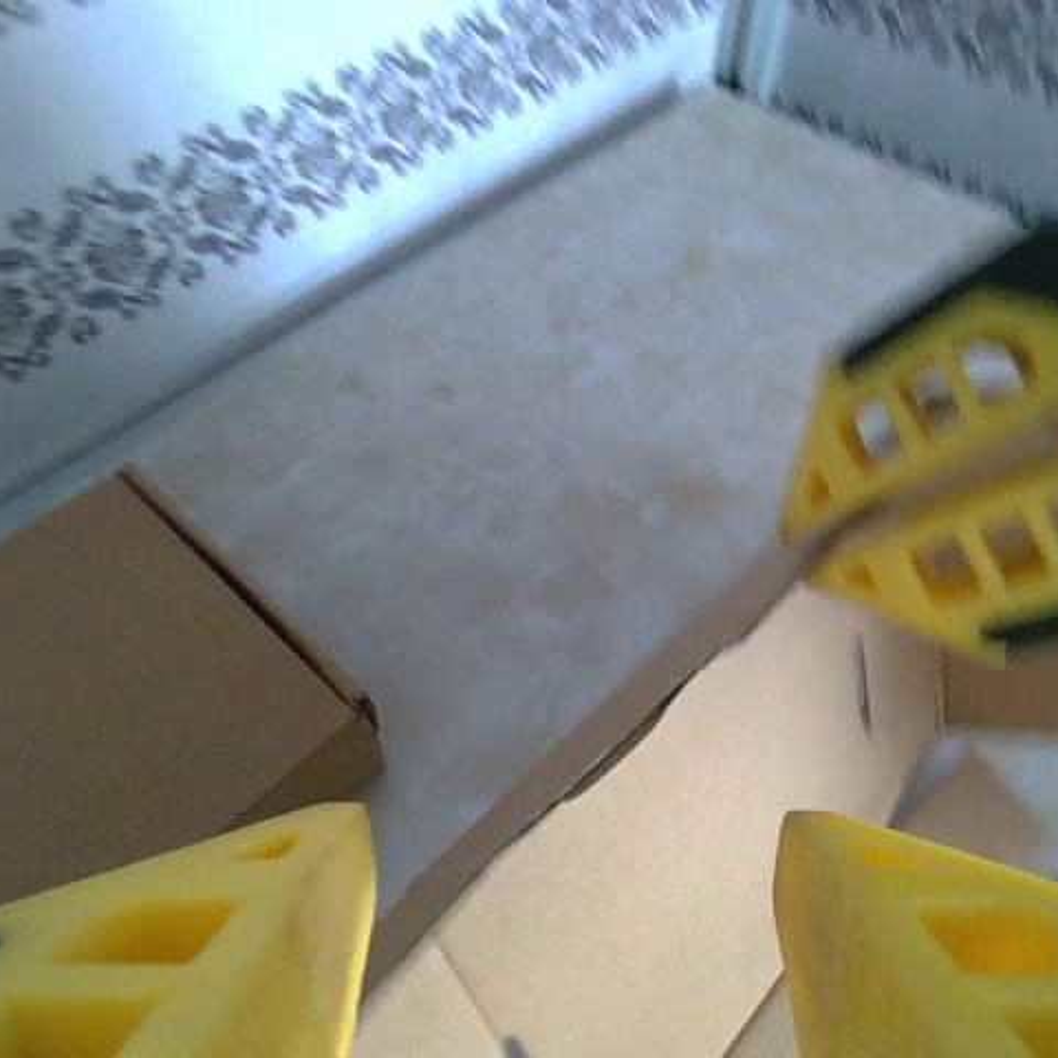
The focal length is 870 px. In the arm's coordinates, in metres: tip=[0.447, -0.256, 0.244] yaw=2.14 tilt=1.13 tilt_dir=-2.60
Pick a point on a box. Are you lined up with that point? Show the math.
Box: pixel (100, 699)
Going straight down, the gripper lands: below the image
Gap right in the image ≈ -0.152 m
Gap up in the image ≈ 0.106 m
Image right, in the arm's axes = (cos(yaw), sin(yaw)) = (cos(2.14), sin(2.14)) = (-0.539, 0.842)
Image up, in the arm's axes = (-sin(yaw), cos(yaw)) = (-0.842, -0.539)
Move = gap right × image right + gap up × image up = -0.152 × (-0.539, 0.842) + 0.106 × (-0.842, -0.539) = (-0.007, -0.185) m
Goal = tip + move = (0.447, -0.256) + (-0.007, -0.185) = (0.440, -0.441) m
Distance to move = √((-0.007)² + (-0.185)²) = 0.185 m
Lined up (within 0.02 m)? 0.185 ≥ 0.02, so no
